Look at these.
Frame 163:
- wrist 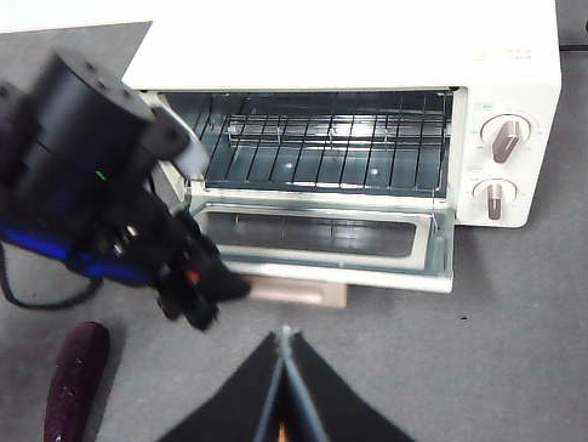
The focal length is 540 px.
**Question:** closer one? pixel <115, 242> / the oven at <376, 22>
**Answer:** Pixel <115, 242> is closest.

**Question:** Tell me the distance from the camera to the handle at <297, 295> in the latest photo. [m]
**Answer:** Estimated at 0.526 m.

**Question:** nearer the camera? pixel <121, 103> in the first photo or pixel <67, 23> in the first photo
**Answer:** The nearer one is pixel <121, 103> in the first photo.

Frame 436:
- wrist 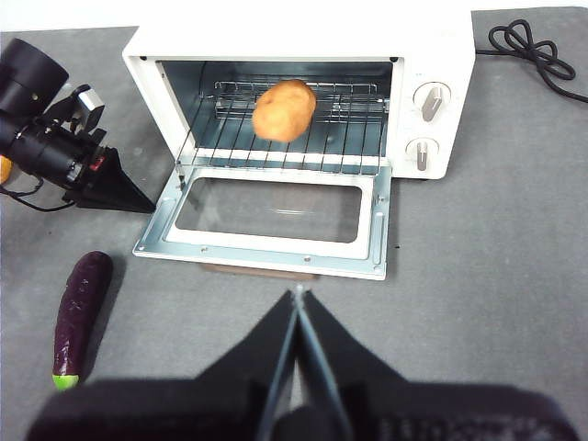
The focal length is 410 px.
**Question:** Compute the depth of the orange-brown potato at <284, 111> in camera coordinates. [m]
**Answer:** I'd estimate 0.477 m.

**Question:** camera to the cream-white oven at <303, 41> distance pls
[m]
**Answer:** The depth is 0.420 m.

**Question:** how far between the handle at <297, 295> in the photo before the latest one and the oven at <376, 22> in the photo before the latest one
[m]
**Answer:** Best guess: 0.256 m.

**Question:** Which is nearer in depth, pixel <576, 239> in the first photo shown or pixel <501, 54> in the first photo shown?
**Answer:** I'd say pixel <501, 54> in the first photo shown.

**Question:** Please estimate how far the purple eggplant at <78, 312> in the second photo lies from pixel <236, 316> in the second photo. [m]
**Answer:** Roughly 0.169 m.

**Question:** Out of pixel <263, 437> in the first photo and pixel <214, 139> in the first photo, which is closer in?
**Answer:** Pixel <263, 437> in the first photo is the nearer one.

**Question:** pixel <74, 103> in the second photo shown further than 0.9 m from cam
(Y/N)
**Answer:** N

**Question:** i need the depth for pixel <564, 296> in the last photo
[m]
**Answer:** The camera is 0.454 m from pixel <564, 296> in the last photo.

